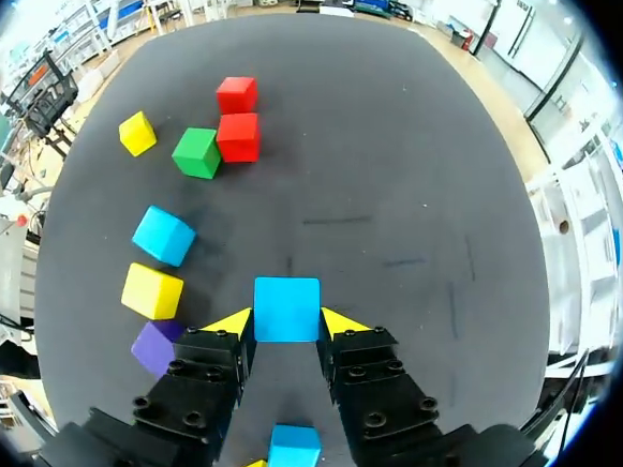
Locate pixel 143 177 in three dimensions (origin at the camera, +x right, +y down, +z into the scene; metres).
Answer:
(-0.159, -0.054, 0.167)

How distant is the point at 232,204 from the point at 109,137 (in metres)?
0.216

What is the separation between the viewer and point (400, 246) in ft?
0.550

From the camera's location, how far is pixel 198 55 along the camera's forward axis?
24.0 centimetres

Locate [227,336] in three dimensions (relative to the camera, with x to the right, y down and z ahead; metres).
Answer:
(-0.031, 0.039, 0.075)

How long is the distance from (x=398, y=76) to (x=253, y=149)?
24.6 cm

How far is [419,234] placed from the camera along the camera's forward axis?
173mm

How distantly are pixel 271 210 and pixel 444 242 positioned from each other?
5.80 inches

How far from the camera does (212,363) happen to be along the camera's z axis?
2.53 inches

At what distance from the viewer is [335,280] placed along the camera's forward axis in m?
0.156

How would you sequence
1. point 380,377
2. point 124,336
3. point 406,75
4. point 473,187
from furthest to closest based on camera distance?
point 406,75
point 473,187
point 124,336
point 380,377

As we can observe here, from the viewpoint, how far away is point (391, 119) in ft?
0.698

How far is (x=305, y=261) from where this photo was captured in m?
0.158

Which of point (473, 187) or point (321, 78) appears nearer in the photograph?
point (473, 187)

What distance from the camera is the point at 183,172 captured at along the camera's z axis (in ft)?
0.553

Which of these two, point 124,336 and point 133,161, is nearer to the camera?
point 124,336

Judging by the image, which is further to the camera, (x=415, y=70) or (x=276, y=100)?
(x=415, y=70)

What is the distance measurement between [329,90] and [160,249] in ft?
0.759

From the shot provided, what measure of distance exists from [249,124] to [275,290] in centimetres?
12.9

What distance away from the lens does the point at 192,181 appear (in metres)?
0.170

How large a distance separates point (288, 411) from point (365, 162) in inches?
8.22

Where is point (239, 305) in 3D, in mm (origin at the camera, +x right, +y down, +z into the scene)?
(-48, 50, 144)

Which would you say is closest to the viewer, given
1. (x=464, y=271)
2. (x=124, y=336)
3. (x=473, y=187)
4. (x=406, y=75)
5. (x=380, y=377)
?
(x=380, y=377)
